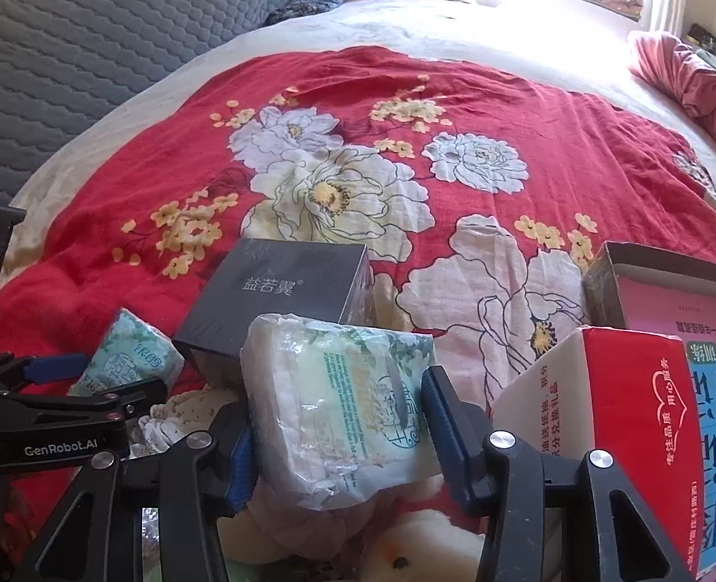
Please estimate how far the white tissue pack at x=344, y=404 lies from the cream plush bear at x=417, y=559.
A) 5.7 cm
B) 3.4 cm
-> A
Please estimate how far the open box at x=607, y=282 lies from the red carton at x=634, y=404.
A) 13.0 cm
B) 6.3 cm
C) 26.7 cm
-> A
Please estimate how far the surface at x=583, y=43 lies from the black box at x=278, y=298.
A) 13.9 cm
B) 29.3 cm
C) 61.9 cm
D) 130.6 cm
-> D
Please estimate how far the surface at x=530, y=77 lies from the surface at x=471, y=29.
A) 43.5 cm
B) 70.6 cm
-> A
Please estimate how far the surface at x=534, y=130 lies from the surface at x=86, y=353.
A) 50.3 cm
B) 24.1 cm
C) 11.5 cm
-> A
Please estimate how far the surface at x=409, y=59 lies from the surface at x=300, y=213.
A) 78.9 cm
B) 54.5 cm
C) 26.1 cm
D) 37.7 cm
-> D
